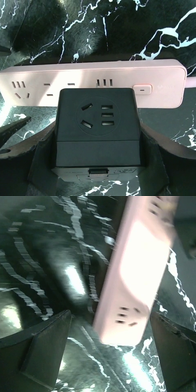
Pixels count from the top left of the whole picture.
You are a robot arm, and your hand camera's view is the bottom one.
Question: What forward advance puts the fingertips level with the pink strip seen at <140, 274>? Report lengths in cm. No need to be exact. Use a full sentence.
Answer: Only counting the approach direction, the pink strip seen at <140, 274> is forward of the fingertip plane by 2cm.

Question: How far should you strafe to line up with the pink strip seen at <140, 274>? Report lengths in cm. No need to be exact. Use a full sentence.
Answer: In the left-right direction, the pink strip seen at <140, 274> is displaced from the claw by 3cm right.

